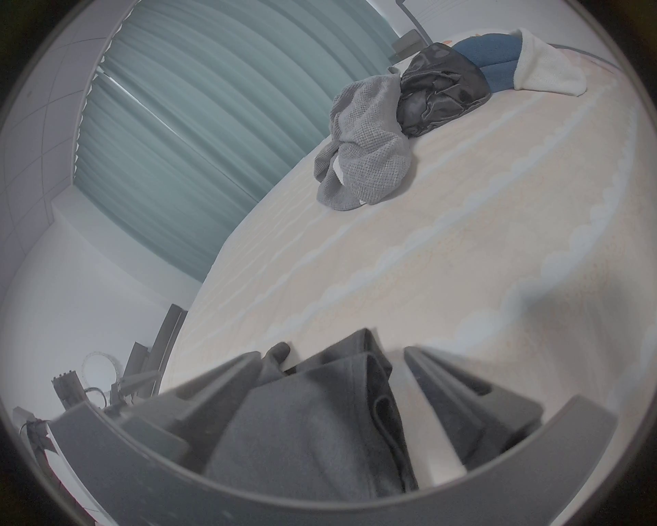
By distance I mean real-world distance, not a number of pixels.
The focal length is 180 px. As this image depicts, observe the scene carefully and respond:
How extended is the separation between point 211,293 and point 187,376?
0.301m

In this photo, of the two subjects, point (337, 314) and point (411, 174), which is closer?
point (337, 314)

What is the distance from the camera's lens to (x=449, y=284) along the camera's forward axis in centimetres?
9.4

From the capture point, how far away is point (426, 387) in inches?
2.68

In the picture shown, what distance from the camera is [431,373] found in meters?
0.067

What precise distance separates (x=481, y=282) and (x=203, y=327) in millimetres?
592

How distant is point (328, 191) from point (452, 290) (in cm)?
21.1

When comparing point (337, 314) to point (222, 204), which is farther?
point (222, 204)

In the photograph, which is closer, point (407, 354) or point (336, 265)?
point (407, 354)

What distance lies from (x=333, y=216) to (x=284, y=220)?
7.78 inches

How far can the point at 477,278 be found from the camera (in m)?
0.084

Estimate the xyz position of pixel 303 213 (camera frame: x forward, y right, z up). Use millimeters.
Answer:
(336, -48, 98)

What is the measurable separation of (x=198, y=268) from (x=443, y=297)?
2601 millimetres

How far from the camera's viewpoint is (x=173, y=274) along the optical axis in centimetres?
190.3

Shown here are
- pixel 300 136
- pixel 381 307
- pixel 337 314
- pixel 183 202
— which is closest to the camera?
pixel 381 307

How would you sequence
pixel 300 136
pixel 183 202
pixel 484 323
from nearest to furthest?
pixel 484 323 → pixel 300 136 → pixel 183 202

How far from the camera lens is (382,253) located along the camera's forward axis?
0.146 m

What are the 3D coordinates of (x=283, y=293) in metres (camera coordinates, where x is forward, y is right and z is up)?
(0.218, -0.056, -0.038)

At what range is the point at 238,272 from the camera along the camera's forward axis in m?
0.438

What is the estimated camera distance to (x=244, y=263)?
1.466 ft

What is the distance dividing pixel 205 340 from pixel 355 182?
46.0cm

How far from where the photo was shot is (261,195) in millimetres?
1437

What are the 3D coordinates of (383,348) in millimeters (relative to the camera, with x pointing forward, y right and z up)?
(102, 34, -53)
